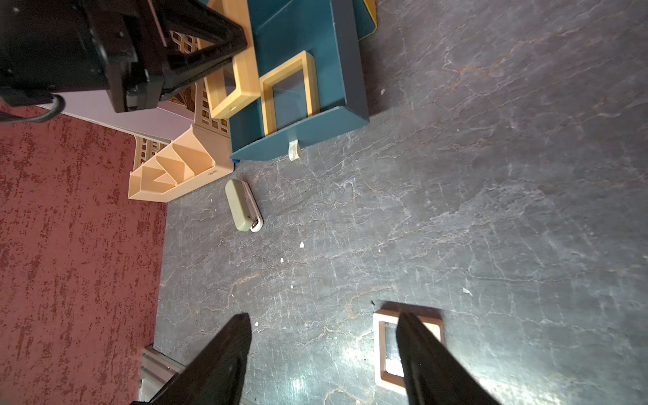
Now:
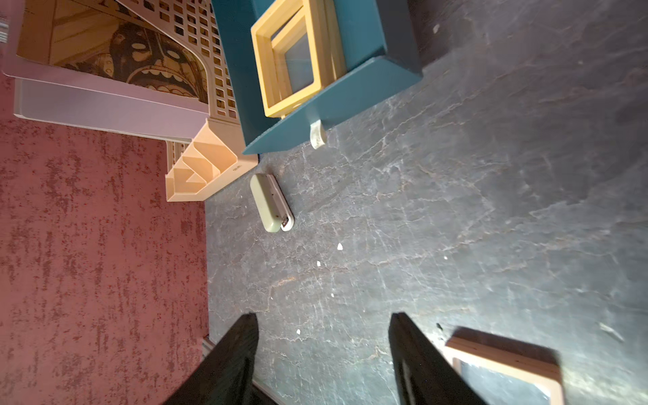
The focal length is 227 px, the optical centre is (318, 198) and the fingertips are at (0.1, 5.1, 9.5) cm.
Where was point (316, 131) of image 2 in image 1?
[294, 148]
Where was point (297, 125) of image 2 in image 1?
[278, 141]
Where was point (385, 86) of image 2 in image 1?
[345, 124]
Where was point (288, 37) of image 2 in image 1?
[278, 77]
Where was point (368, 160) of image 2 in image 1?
[330, 176]
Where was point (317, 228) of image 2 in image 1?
[283, 230]
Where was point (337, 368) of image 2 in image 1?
[290, 351]
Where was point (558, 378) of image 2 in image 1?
[439, 324]
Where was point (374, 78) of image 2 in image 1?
[339, 118]
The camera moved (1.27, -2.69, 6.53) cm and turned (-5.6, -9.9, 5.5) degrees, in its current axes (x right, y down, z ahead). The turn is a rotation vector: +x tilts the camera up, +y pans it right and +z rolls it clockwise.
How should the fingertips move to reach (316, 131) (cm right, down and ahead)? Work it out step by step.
Same point in image 1: (294, 148)
Lens distortion: small
With the camera's turn undone = (294, 148) rotated by (5.6, 9.9, -5.5) degrees = (327, 125)
Parallax in x = 327 - 316 = 11 px
Pixels from centre = 327 - 318 = 9 px
Depth = (focal length · move right - pixels from centre · move ahead) / parallax = (227 · 1.27 - 9 · 6.53) / 11 = (288.29 - 58.77) / 11 = 229.52 / 11 = 20.9 cm
Right of the camera ≈ -0.2 cm
Down from the camera ≈ -5.7 cm
Offset = (right, down, depth) - fingertips = (-0.2, -5.7, 20.9) - (0.1, 5.1, 9.5) = (-0.3, -10.8, 11.4) cm
Is that point where the fingertips would close? no
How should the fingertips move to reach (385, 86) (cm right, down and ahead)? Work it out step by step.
Same point in image 1: (345, 124)
Lens distortion: small
With the camera's turn undone = (345, 124) rotated by (5.6, 9.9, -5.5) degrees = (379, 91)
Parallax in x = 379 - 385 = -6 px, too small to triangulate
Estimated depth ≈ 17.2 cm
Right of the camera ≈ 5.0 cm
Down from the camera ≈ -8.0 cm
Offset = (right, down, depth) - fingertips = (5.0, -8.0, 17.2) - (0.1, 5.1, 9.5) = (4.9, -13.1, 7.7) cm
Is that point where the fingertips would close? no
